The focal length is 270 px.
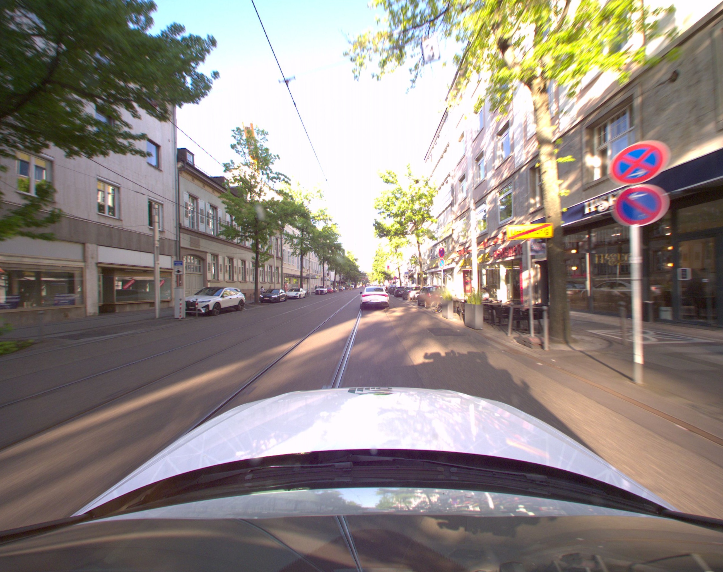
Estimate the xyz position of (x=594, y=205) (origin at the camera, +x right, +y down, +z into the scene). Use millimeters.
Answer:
(7433, -2529, 8834)

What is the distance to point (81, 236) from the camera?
13.6 m

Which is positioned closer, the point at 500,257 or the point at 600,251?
the point at 600,251

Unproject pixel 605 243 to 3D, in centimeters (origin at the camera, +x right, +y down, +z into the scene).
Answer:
(1104, -183, 1247)

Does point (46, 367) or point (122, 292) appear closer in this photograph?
point (46, 367)

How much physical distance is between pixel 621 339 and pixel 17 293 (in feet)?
68.0

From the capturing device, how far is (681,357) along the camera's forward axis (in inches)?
194

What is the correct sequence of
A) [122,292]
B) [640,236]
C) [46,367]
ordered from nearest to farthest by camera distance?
[46,367] < [640,236] < [122,292]

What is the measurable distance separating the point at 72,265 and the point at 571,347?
811 inches

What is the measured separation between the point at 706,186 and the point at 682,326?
358cm

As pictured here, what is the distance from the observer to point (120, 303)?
54.3 ft

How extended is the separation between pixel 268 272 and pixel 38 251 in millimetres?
26530

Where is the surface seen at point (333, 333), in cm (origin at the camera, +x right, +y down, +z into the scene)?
(-105, 152, 861)

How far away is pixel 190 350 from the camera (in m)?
6.56

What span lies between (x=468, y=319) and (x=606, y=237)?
24.0 ft

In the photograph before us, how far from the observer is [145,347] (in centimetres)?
695

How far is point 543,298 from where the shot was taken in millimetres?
13970

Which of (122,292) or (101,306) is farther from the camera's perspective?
(122,292)

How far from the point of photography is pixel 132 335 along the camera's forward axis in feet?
29.8

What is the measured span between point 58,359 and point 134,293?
1783 cm

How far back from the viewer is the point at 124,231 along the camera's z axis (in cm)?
1597

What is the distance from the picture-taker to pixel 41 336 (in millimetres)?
7874

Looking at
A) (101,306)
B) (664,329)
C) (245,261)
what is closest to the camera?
(664,329)
